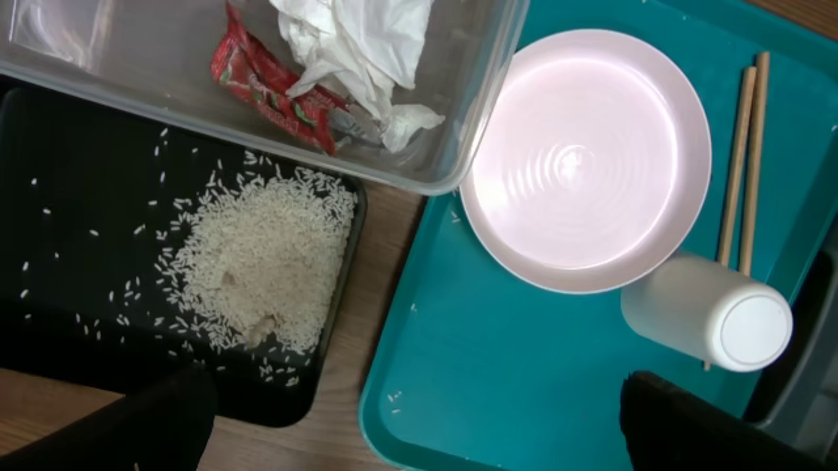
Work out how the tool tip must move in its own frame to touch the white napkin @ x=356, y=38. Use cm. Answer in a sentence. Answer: Head 4 cm to the left, 7 cm up and 20 cm forward.
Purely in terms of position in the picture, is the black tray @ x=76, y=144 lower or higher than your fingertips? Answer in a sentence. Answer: In the picture, the black tray @ x=76, y=144 appears higher than the fingertips.
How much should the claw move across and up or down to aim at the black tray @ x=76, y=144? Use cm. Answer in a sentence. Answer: Jog 24 cm to the left and 0 cm up.
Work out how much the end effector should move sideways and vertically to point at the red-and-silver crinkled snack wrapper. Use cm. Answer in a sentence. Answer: Move 10 cm to the left and 5 cm up to align with the red-and-silver crinkled snack wrapper.
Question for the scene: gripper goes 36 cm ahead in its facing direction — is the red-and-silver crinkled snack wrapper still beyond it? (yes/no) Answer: no
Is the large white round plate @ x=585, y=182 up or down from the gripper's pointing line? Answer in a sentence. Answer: In the gripper's own frame, pointing straight at the large white round plate @ x=585, y=182 requires the gripper to move down.
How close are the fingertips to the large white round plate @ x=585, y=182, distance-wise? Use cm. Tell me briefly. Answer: 27 cm, roughly.
